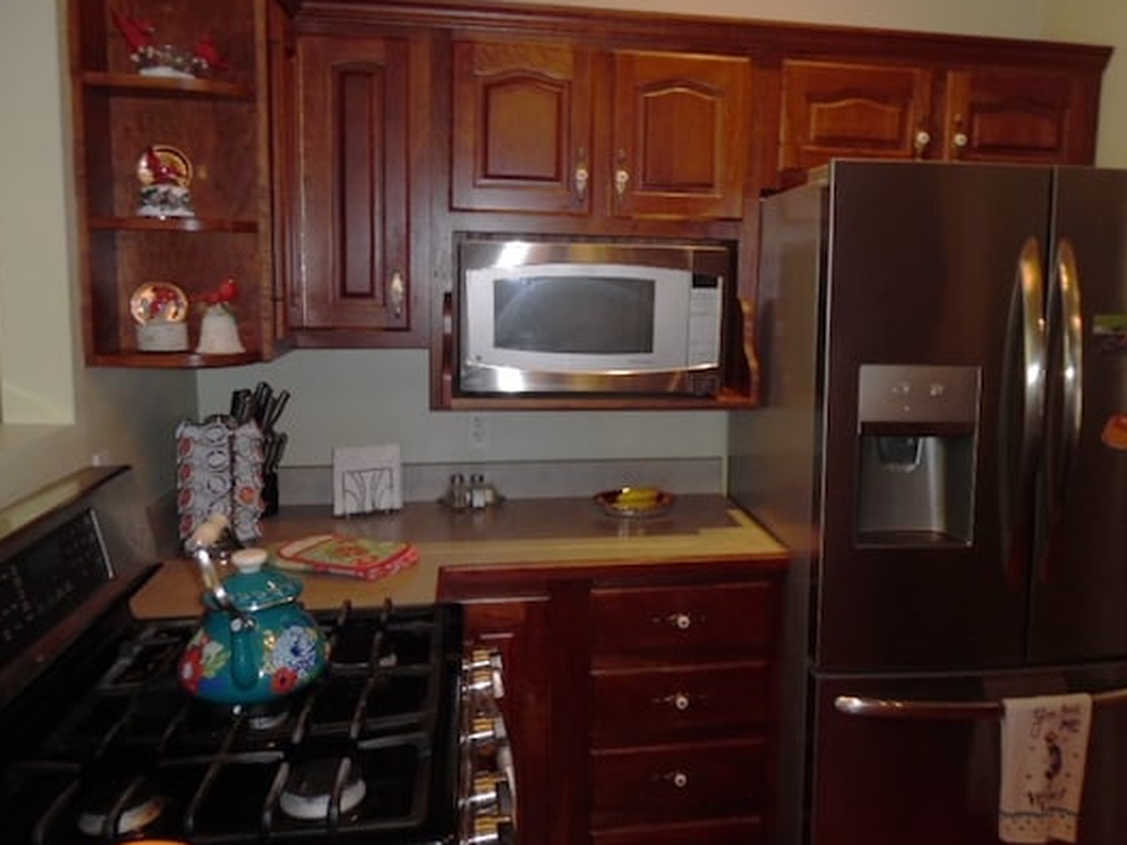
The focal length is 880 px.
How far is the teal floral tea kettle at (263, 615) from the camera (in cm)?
118.4
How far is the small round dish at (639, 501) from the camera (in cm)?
234.1
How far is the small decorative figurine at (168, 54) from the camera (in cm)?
175.6
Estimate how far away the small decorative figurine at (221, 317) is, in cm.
186.1
